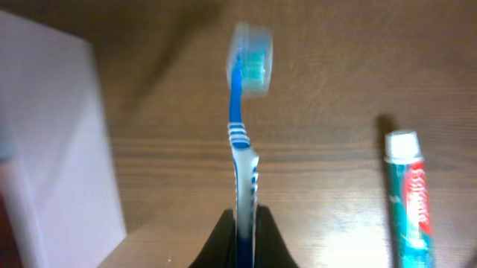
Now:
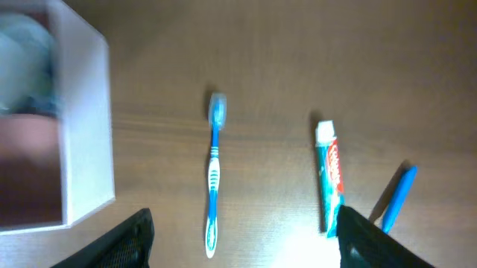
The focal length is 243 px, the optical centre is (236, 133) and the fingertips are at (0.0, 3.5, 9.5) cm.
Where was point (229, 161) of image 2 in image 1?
[261, 190]
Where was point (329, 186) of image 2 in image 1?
[408, 224]
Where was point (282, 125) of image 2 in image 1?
[333, 137]
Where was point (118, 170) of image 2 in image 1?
[128, 205]
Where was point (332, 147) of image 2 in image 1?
[415, 172]
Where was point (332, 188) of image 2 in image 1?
[414, 228]
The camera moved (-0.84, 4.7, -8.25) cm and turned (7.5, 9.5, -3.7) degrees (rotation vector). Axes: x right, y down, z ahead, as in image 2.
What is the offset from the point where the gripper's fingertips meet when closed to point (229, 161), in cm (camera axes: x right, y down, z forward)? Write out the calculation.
Match in image 1: (261, 190)
Lens distortion: small
Without the rotation = (261, 190) rotated by (-7.5, -9.5, 3.7) degrees = (216, 225)
Shift in y = 225 - 161 = 64 px
Pixels from centre = 225 - 133 = 92 px
Depth = (focal length * move down - pixels from centre * move ahead) / shift = (243 * 4.7 - 92 * (-8.25)) / 64 = (1142.1 - (-759)) / 64 = 1901.1 / 64 = 29.7 cm
Right of the camera = (x - centre x) * depth / focal length = (229 - 236) * 29.7 / 243 = -0.9 cm
Down from the camera = (y - centre y) * depth / focal length = (161 - 133) * 29.7 / 243 = 3.4 cm
Offset = (right, down, depth) - fingertips = (-0.9, 3.4, 29.7) - (0.0, 3.5, 9.5) = (-0.9, -0.1, 20.2) cm
If I closed now, would that point be between the fingertips? no
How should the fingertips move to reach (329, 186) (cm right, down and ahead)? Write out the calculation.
Match in image 1: (408, 224)
Lens distortion: small
Without the rotation = (408, 224) rotated by (-7.5, -9.5, 3.7) degrees = (355, 261)
Shift in y = 261 - 186 = 75 px
Pixels from centre = 261 - 133 = 128 px
Depth = (focal length * move down - pixels from centre * move ahead) / shift = (243 * 4.7 - 128 * (-8.25)) / 75 = (1142.1 - (-1056)) / 75 = 2198.1 / 75 = 29.3 cm
Right of the camera = (x - centre x) * depth / focal length = (329 - 236) * 29.3 / 243 = 11.2 cm
Down from the camera = (y - centre y) * depth / focal length = (186 - 133) * 29.3 / 243 = 6.4 cm
Offset = (right, down, depth) - fingertips = (11.2, 6.4, 29.3) - (0.0, 3.5, 9.5) = (11.2, 2.9, 19.8) cm
If I closed now, would that point be between the fingertips? no
